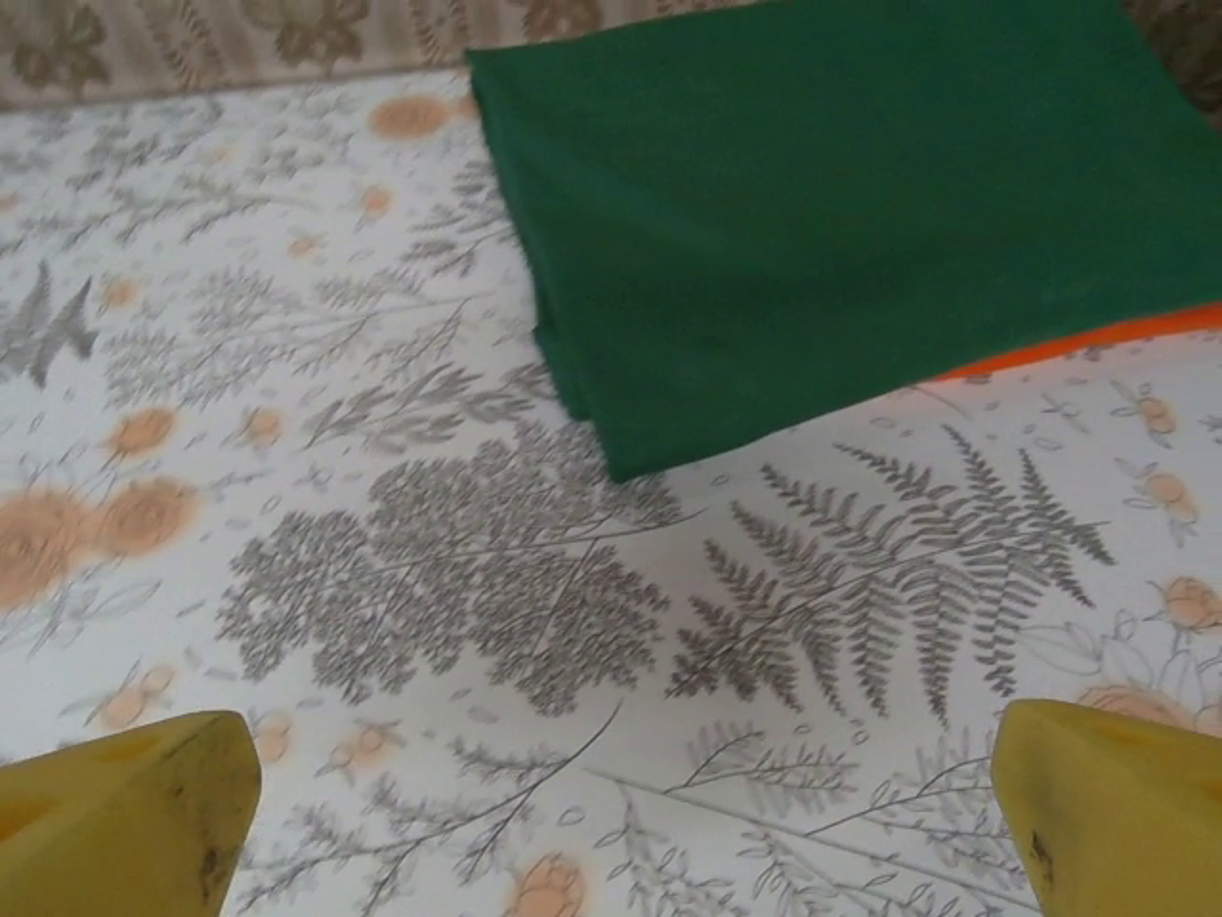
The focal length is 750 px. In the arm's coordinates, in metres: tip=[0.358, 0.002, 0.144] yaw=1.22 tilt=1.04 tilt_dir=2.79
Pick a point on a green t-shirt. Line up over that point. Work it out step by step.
Green t-shirt: pixel (842, 191)
Going straight down, the gripper lands at: (627, 861)
Gap right in the picture ≈ 0.090 m
Gap up in the picture ≈ 0.226 m
Picture right, in the arm's axes = (cos(yaw), sin(yaw)) = (cos(1.22), sin(1.22)) = (0.344, 0.939)
Picture up, in the arm's axes = (-sin(yaw), cos(yaw)) = (-0.939, 0.344)
Move = gap right × picture right + gap up × picture up = 0.090 × (0.344, 0.939) + 0.226 × (-0.939, 0.344) = (-0.181, 0.162) m
Target = tip + move = (0.358, 0.002) + (-0.181, 0.162) = (0.177, 0.164) m
Distance to move = √((-0.181)² + 0.162²) = 0.243 m
Lined up before the move (within 0.02 m)? 0.243 ≥ 0.02, so no
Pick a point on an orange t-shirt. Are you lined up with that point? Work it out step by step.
Orange t-shirt: pixel (1146, 333)
Going straight down, the gripper lands at: (627, 861)
Gap right in the picture ≈ 0.215 m
Gap up in the picture ≈ 0.185 m
Picture right, in the arm's axes = (cos(yaw), sin(yaw)) = (cos(1.22), sin(1.22)) = (0.344, 0.939)
Picture up, in the arm's axes = (-sin(yaw), cos(yaw)) = (-0.939, 0.344)
Move = gap right × picture right + gap up × picture up = 0.215 × (0.344, 0.939) + 0.185 × (-0.939, 0.344) = (-0.100, 0.266) m
Target = tip + move = (0.358, 0.002) + (-0.100, 0.266) = (0.258, 0.268) m
Distance to move = √((-0.100)² + 0.266²) = 0.284 m
Lined up (within 0.02 m)? 0.284 ≥ 0.02, so no
